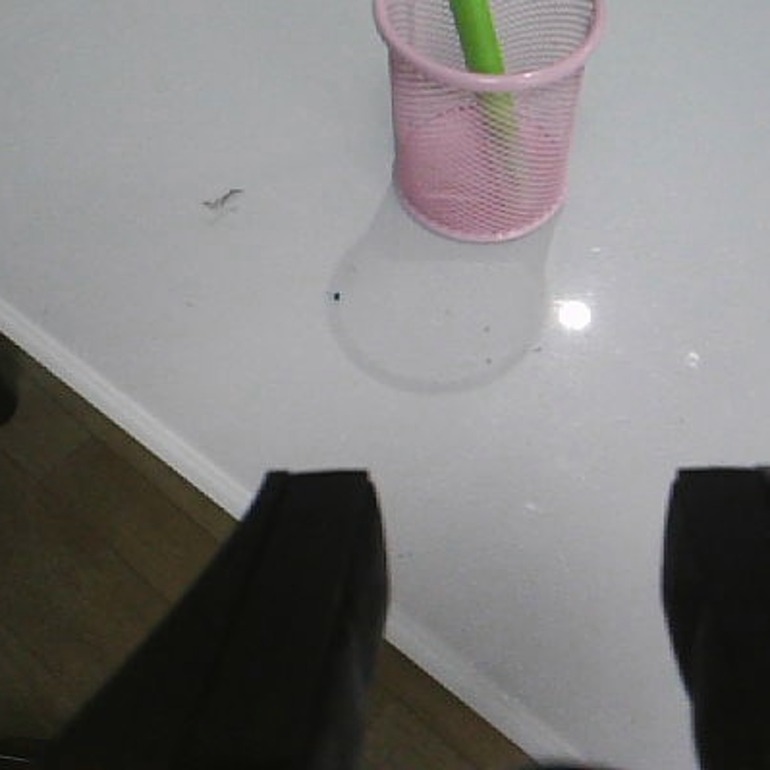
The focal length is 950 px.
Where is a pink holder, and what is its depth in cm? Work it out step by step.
Position in the image: (483, 141)
Edge pixels: (392, 87), (577, 87)
Apparent size = 577 − 392 = 185 px
Physical size ≈ 7.1 cm
Depth = focal length × physical size / apparent size = 950 × 7.1 / 185 = 36.5 cm
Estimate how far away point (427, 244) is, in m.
0.419
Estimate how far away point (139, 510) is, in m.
1.170
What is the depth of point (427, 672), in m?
0.321
